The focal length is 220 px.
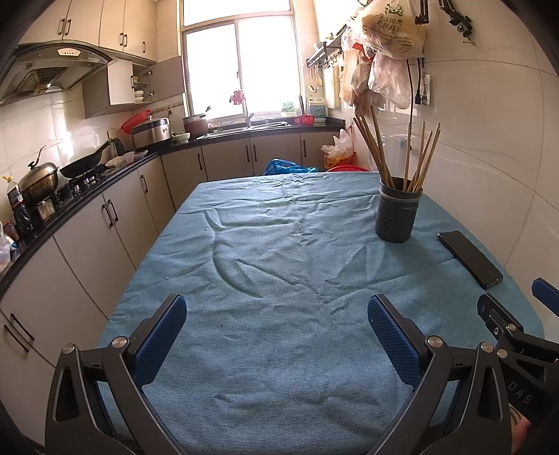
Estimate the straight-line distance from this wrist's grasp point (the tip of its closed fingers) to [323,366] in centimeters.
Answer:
12.2

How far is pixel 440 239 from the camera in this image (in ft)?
1.096

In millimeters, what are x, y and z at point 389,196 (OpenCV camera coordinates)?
(185, -61, 319)

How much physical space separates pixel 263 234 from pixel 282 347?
0.227 metres

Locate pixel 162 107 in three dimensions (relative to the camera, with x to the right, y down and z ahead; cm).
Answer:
(-112.8, -123.3, 163.2)

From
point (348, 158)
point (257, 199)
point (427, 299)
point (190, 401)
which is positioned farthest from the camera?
point (348, 158)

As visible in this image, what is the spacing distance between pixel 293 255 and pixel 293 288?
71mm

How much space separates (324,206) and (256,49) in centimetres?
200.1

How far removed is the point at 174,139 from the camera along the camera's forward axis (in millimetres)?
1506

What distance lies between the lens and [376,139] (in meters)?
0.996

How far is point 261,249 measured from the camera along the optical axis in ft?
1.187

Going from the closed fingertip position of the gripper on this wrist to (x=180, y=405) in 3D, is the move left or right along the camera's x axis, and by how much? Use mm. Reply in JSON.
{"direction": "left", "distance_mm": 95}

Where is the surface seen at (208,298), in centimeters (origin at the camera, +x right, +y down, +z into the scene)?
(-9.5, 8.8, 27.5)

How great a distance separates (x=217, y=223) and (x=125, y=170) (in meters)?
1.002

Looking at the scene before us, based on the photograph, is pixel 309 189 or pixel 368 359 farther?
pixel 309 189

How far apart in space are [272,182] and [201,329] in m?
0.492

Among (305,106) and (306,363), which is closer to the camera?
(306,363)

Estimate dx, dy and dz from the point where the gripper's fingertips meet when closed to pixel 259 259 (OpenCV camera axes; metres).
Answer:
(-0.029, 0.007, 0.209)

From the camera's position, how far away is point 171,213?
1611mm

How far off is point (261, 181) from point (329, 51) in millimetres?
1292

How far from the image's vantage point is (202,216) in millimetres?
483

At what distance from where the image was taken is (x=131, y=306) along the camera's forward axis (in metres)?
0.252

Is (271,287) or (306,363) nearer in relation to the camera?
(306,363)

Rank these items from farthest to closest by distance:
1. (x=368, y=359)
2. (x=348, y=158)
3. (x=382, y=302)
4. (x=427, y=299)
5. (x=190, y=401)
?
(x=348, y=158), (x=427, y=299), (x=368, y=359), (x=190, y=401), (x=382, y=302)

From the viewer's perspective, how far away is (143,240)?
117.6cm

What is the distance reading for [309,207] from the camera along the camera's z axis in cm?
48.4

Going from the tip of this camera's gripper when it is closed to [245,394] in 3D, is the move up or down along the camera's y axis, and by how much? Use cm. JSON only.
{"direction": "down", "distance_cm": 11.8}
